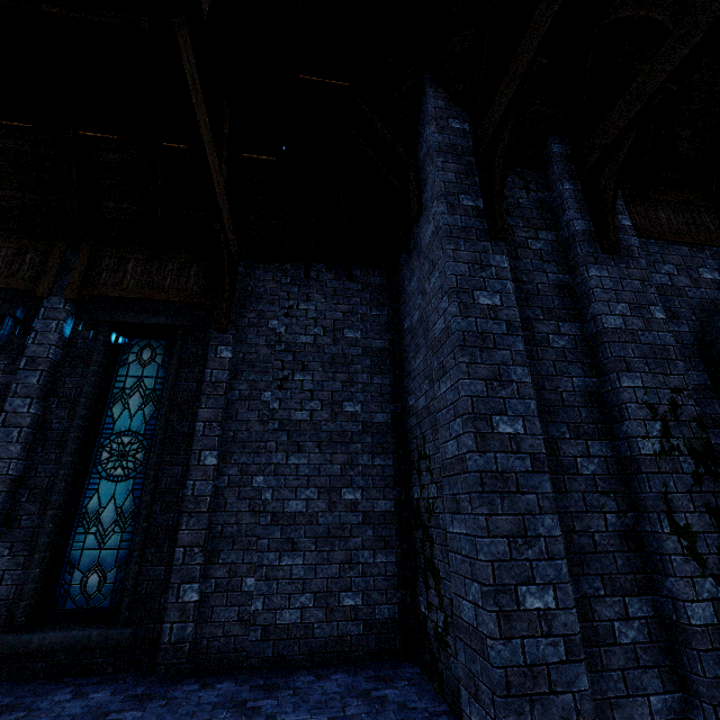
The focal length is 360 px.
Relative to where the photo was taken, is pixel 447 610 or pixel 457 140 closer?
pixel 447 610

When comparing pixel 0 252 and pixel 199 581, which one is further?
pixel 0 252

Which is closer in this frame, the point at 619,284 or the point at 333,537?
the point at 619,284

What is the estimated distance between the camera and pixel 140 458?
20.9ft

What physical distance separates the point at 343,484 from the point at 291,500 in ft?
3.00

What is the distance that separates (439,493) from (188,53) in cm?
611

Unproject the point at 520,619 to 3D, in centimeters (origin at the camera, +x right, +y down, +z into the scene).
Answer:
(134, 217, 301)

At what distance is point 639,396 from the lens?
4.04m

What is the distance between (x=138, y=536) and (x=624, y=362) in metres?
7.22

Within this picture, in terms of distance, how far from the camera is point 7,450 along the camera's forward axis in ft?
18.5

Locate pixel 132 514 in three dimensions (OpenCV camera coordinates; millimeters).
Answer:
(-3812, 2588, 6023)

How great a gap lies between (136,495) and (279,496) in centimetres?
245

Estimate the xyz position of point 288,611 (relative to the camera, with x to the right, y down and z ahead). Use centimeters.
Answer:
(-109, 384, 550)

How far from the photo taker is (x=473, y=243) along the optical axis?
4492mm

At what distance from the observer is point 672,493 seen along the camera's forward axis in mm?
3660

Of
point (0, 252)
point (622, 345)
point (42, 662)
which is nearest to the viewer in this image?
point (622, 345)

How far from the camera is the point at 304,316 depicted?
7414 mm

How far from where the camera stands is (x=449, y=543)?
3828mm

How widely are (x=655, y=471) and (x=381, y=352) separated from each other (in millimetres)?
4688

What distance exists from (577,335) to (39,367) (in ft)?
27.6

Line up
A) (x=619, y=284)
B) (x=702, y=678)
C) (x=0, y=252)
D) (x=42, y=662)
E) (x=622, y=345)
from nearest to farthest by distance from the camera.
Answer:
(x=702, y=678), (x=622, y=345), (x=619, y=284), (x=42, y=662), (x=0, y=252)

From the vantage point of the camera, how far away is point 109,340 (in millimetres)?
6859

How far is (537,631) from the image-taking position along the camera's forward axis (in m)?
3.00
